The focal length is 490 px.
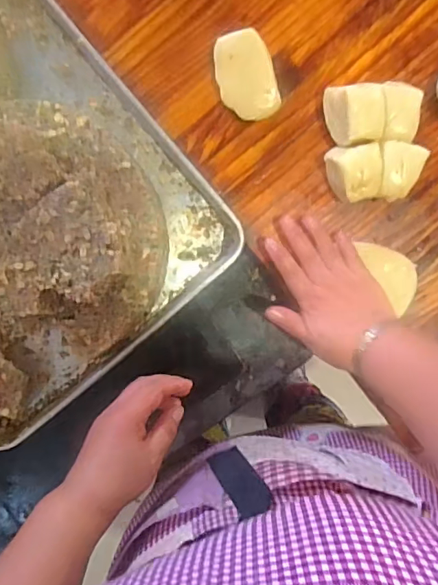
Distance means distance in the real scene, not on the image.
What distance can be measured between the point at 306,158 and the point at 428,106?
0.463 ft

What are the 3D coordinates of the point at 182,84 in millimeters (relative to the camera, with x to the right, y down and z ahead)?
(-41, -230, 546)

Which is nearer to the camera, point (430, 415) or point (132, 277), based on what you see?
point (430, 415)

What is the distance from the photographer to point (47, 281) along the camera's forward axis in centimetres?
49.3

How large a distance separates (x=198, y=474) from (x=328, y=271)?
246 millimetres

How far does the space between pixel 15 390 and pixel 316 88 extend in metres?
0.481

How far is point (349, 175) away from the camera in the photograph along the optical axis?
0.494 m

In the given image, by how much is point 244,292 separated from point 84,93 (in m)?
0.304

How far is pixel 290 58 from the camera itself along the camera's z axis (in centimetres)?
54.1

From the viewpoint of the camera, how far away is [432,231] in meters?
0.548

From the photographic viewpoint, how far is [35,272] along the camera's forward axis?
1.619 ft

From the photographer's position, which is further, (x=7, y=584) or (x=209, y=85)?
(x=209, y=85)

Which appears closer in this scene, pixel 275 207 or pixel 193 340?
pixel 275 207

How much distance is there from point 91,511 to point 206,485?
0.098 meters

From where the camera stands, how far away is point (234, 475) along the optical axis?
1.393ft

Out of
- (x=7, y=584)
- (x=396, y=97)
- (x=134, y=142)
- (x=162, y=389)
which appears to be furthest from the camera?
(x=134, y=142)

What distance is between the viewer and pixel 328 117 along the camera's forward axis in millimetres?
519

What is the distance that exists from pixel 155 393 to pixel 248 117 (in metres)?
0.309

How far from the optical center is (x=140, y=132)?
578 mm

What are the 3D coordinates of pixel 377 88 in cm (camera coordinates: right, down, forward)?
(15.9, -20.5, 49.8)

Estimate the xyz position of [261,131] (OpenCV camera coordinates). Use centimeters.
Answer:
(4.8, -17.8, 54.7)

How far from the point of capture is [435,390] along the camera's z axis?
1.337 ft

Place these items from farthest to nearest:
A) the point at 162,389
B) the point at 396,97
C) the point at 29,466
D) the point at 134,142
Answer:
the point at 29,466 → the point at 134,142 → the point at 396,97 → the point at 162,389
